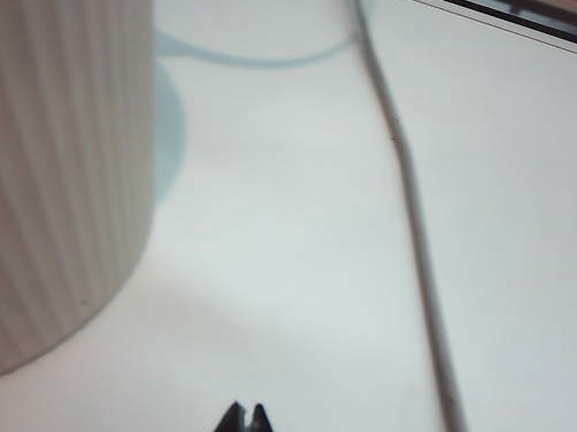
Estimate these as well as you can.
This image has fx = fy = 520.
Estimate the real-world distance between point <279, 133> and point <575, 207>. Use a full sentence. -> The direct distance between point <279, 133> and point <575, 207> works out to 19.6cm.
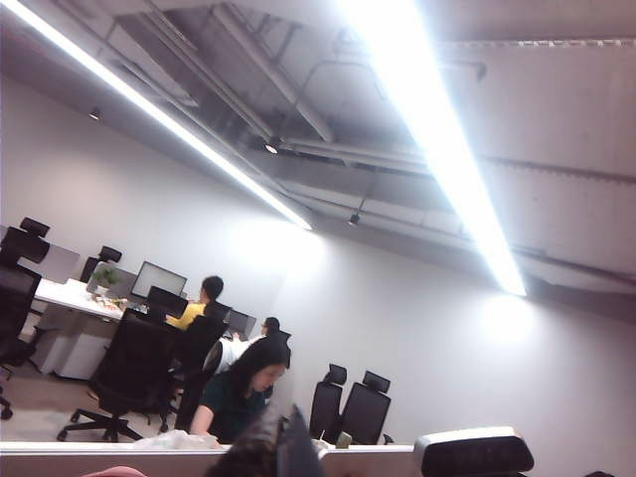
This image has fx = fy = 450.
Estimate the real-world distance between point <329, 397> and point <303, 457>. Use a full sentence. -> The direct distance between point <329, 397> and point <303, 457> works out to 385.6cm.
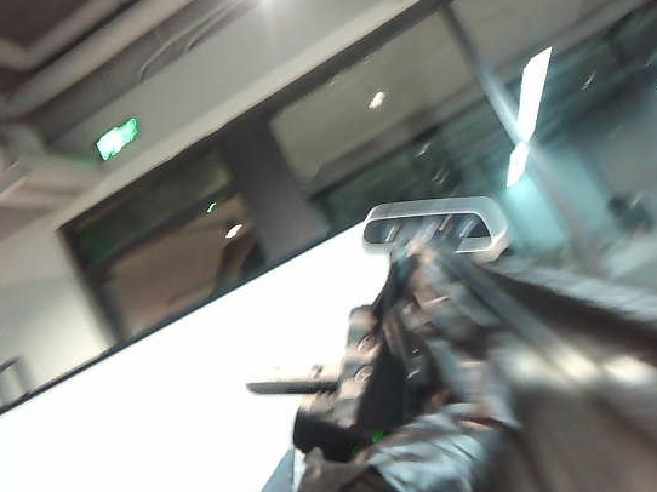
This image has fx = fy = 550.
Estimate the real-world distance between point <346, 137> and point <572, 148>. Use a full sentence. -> The direct distance between point <346, 137> and point <572, 148> works out to 138.6cm.
